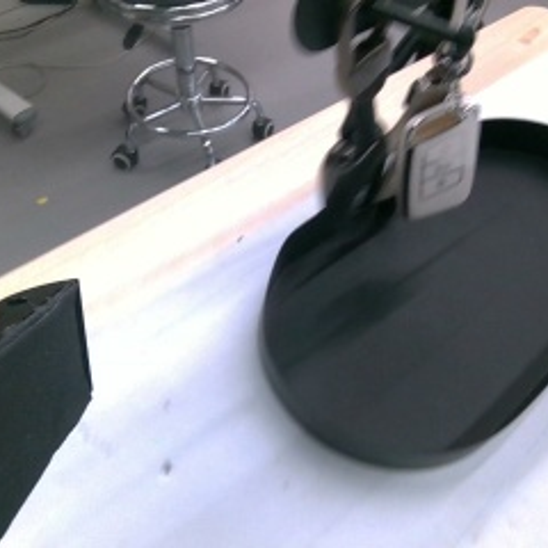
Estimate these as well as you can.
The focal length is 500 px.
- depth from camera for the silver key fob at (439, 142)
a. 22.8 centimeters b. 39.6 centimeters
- a.
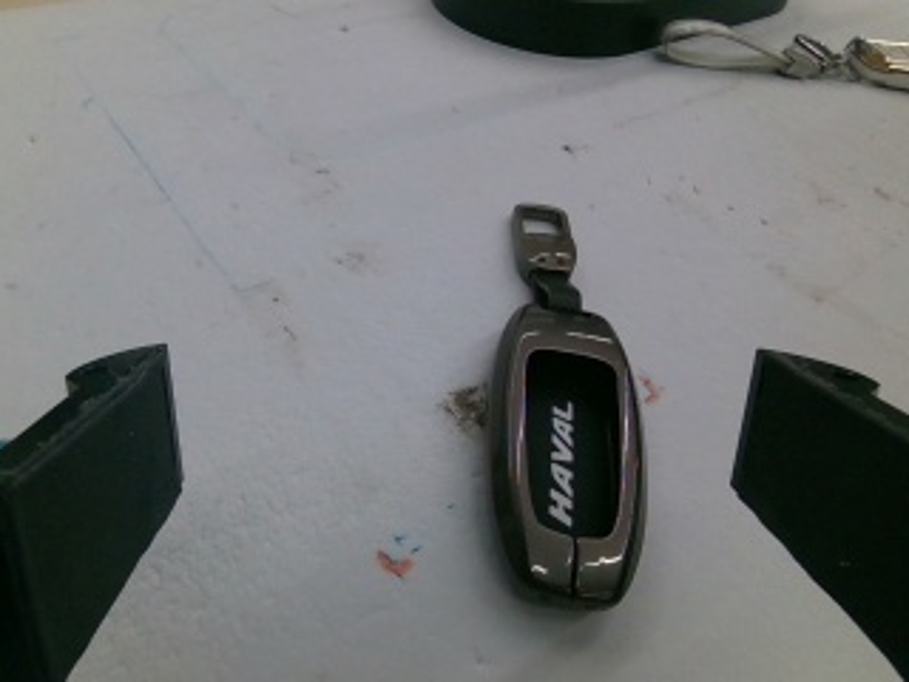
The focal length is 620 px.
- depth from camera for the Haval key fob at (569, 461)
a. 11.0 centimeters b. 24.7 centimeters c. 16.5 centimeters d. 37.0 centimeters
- c.
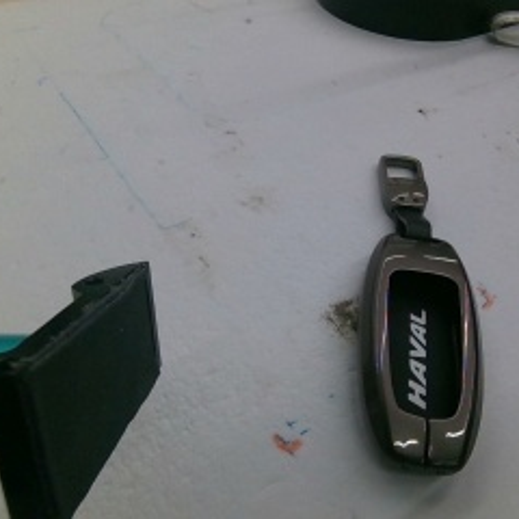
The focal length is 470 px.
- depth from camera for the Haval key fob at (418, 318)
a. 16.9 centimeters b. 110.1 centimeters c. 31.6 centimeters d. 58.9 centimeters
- a.
